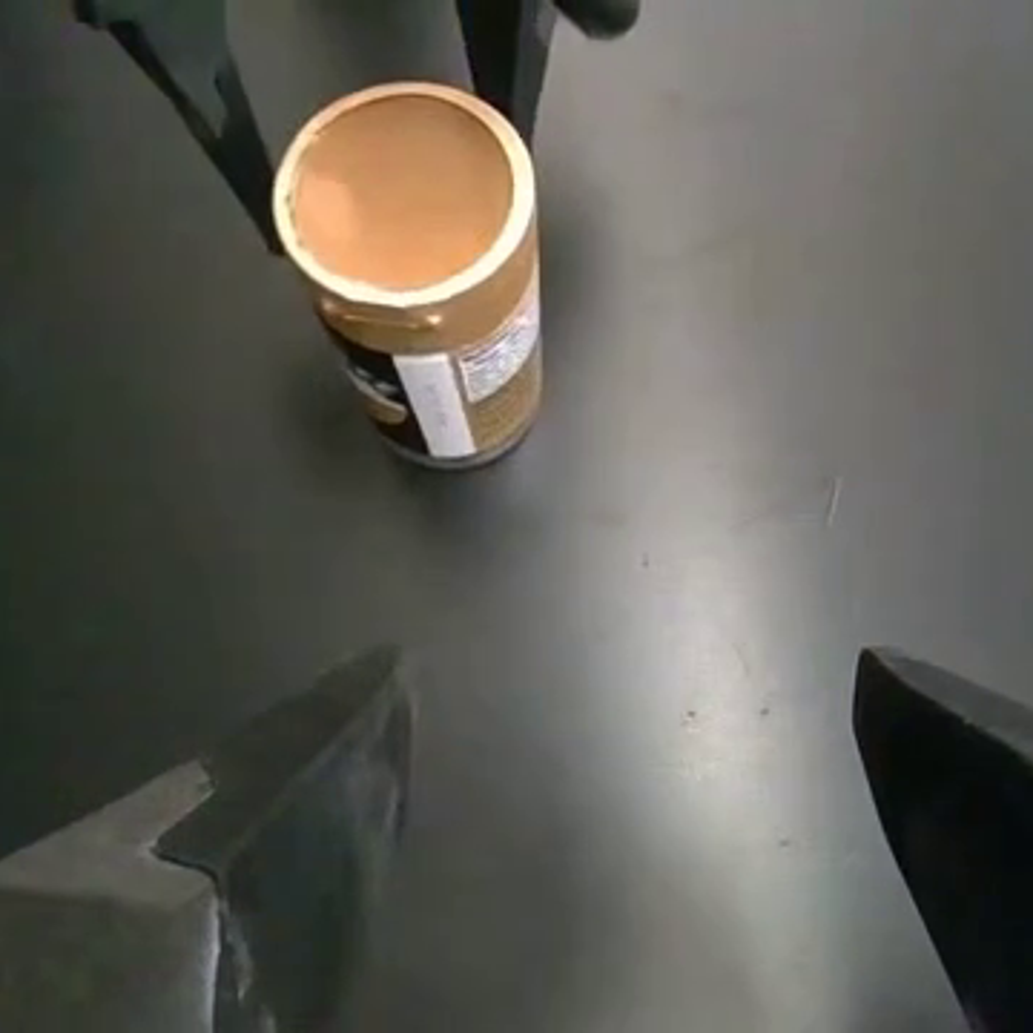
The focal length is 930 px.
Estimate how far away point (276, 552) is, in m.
0.30
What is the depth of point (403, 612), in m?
0.29
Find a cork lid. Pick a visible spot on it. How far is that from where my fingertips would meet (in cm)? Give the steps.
Where the fingertips would meet: pixel (649, 675), depth ≈ 10.9 cm
Cork lid: pixel (406, 187), depth ≈ 21.2 cm
Forward = object depth − fingertip depth = 21.2 − 10.9 = 10.3 cm
Right of the fingertips ≈ -4.6 cm
Down from the fingertips ≈ -9.4 cm
Distance = √(forward² + right² + down²) = √(10.3² + (-4.6)² + (-9.4)²) = 14.7 cm
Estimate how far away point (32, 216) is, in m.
0.34
